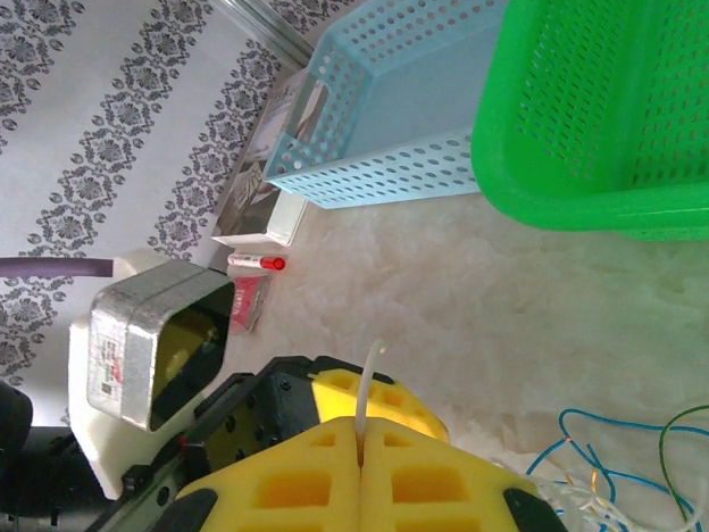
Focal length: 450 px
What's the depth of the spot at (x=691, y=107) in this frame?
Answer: 256 mm.
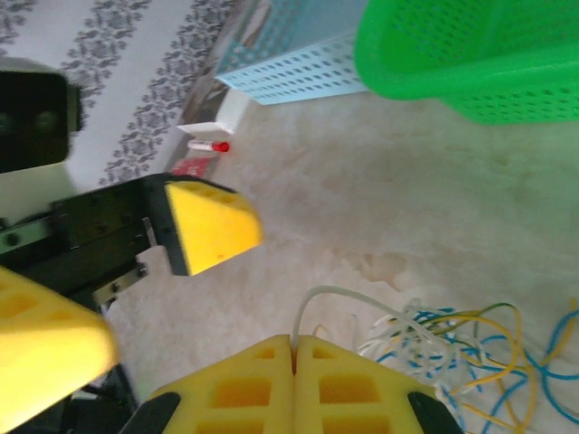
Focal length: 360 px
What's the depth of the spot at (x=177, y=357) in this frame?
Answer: 427 mm.
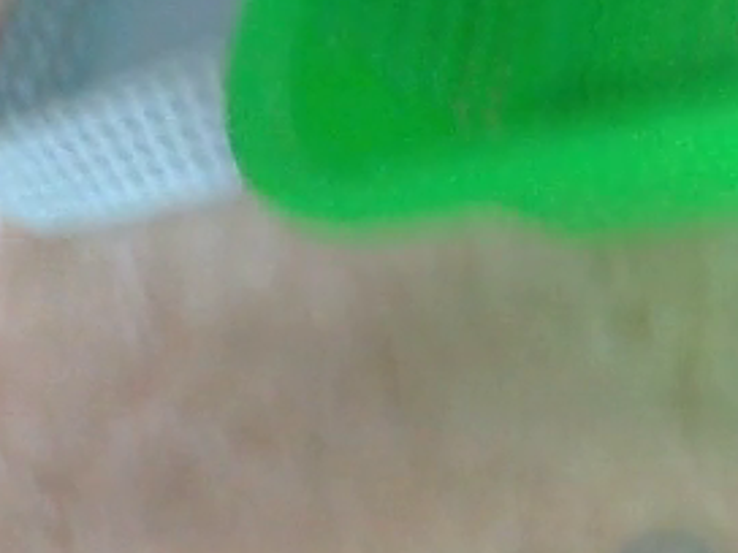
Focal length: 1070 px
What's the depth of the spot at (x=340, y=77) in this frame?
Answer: 298 mm.
